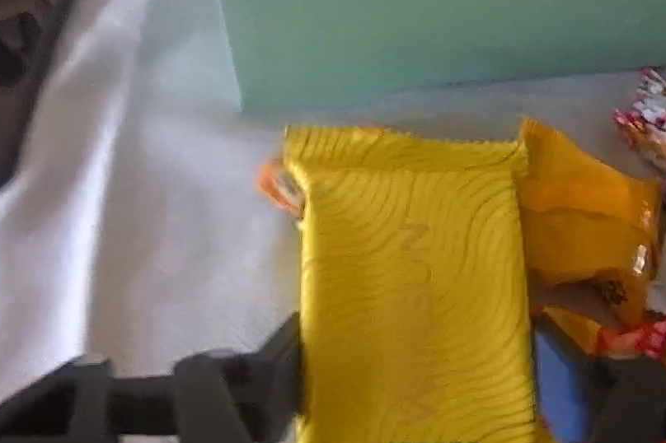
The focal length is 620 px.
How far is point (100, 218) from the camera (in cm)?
18.6
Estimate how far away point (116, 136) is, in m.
0.202
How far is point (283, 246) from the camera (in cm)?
19.2
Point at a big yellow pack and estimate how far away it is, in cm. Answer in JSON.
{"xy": [417, 399], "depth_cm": 13.0}
